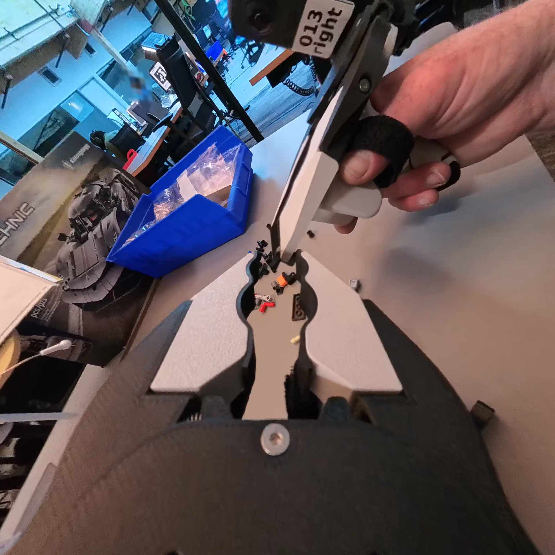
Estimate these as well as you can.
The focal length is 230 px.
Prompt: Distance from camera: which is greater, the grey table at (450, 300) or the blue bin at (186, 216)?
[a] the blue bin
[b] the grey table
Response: a

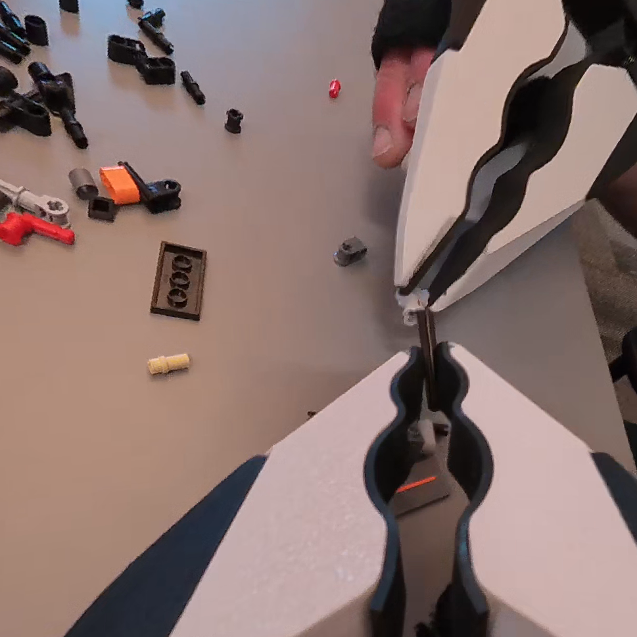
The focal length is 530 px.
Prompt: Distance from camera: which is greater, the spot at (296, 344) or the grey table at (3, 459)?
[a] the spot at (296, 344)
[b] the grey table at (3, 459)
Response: a

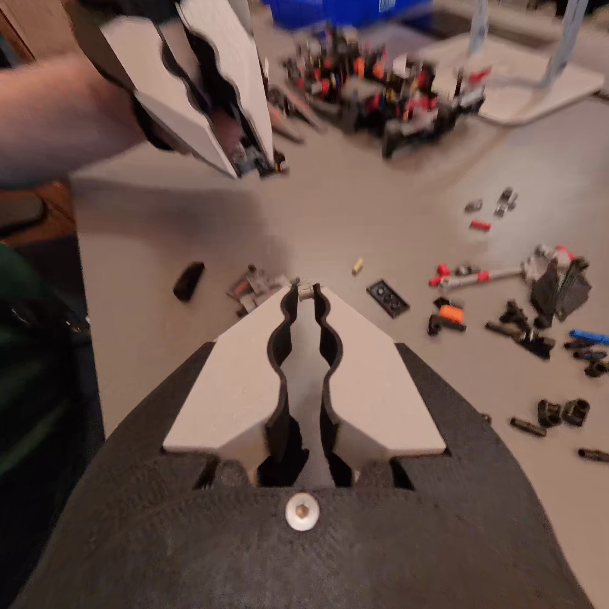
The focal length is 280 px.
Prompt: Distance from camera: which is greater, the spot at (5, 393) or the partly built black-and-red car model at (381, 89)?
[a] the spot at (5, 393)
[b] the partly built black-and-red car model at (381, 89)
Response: b

